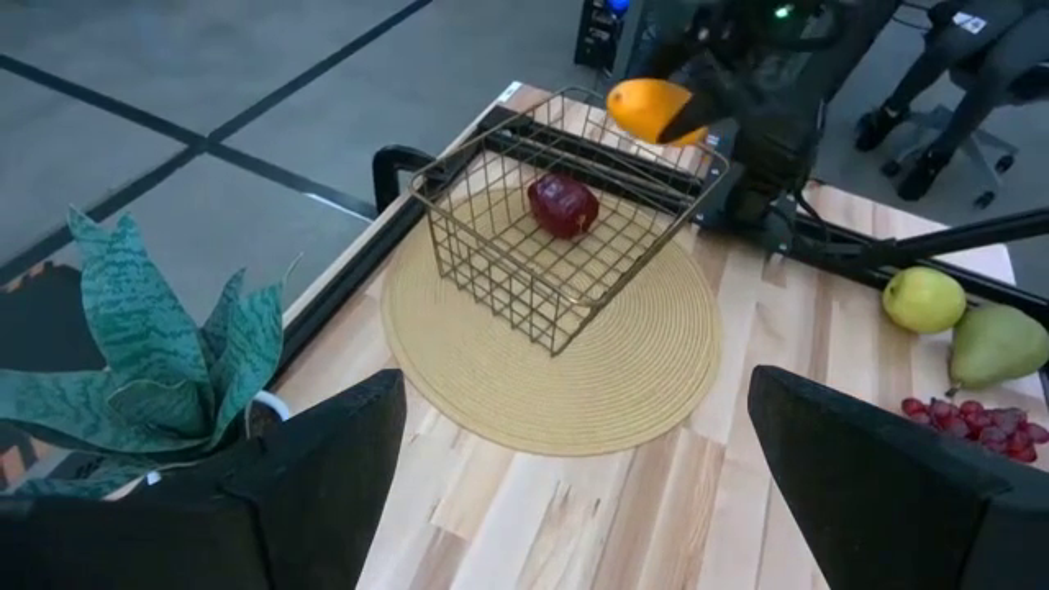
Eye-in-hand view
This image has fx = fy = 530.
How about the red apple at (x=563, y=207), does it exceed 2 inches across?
yes
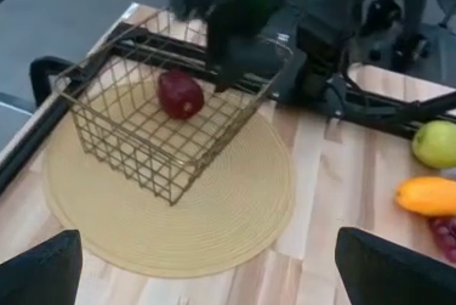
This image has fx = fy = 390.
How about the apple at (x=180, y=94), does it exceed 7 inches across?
no
